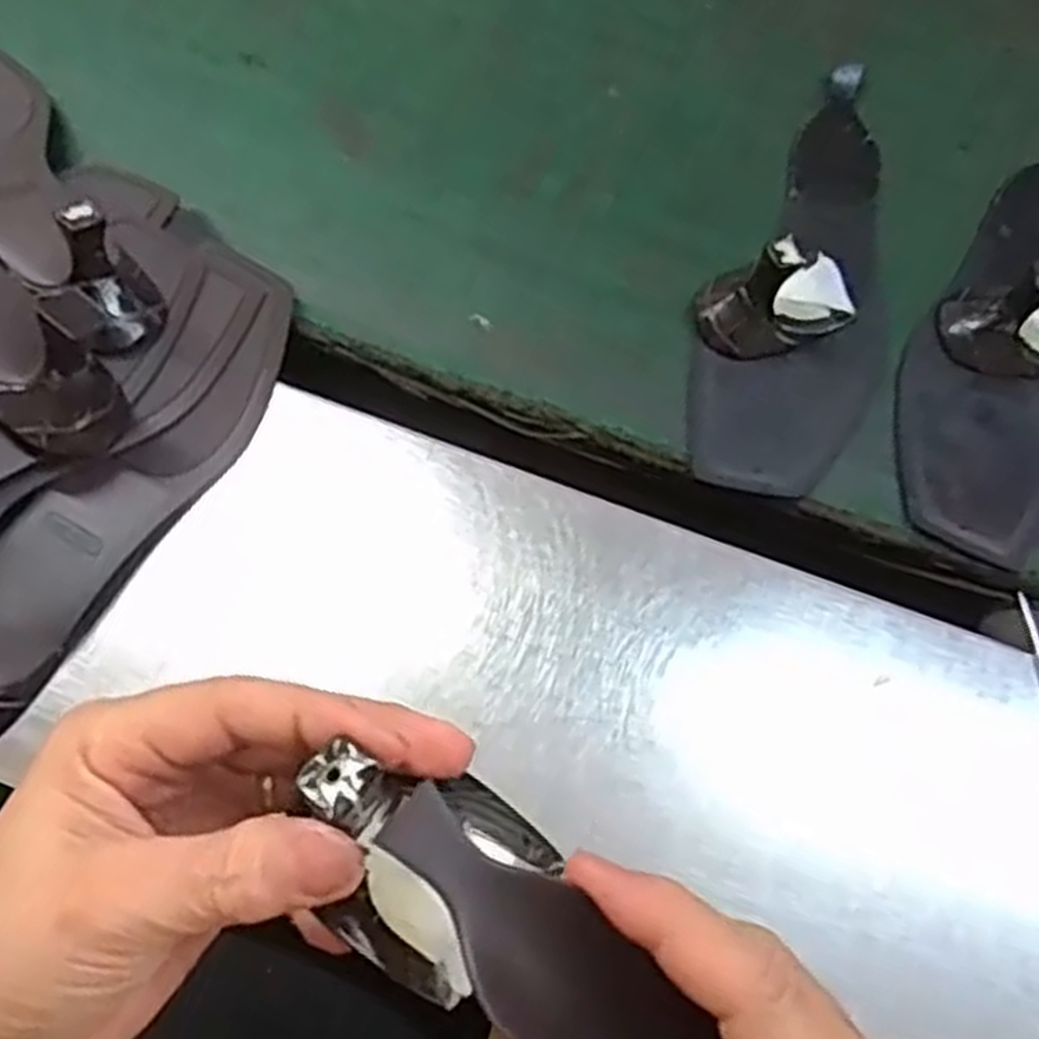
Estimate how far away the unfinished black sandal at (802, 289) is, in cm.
50.3
